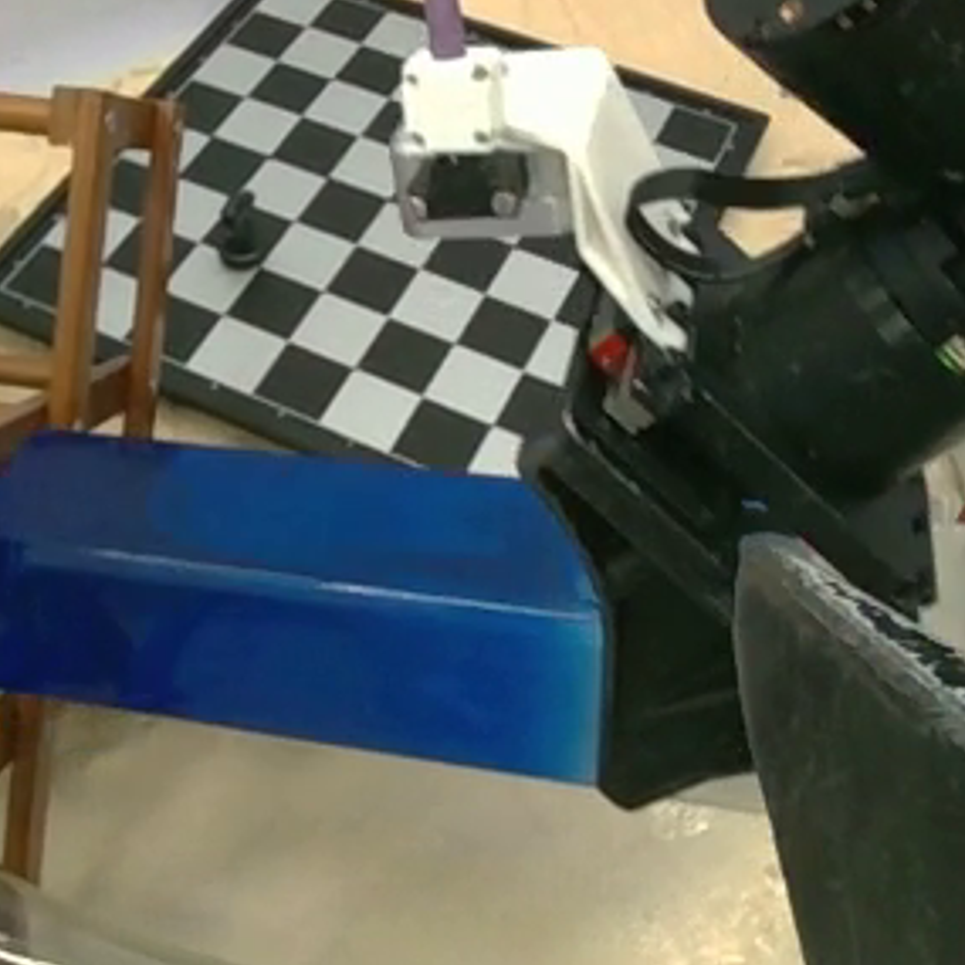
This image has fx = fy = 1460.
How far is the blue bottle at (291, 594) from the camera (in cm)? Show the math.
True size ≈ 7.5 cm
Edge pixels: (270, 731), (313, 457)
Size in the image = √((313 - 270)² + (731 - 457)²) = 277 px
Distance from the camera = focal length · true size / size in the image = 1460 · 7.5 / 277 = 39.5 cm
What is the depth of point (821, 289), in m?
0.299
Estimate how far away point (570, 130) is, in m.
0.304
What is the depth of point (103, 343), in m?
0.691
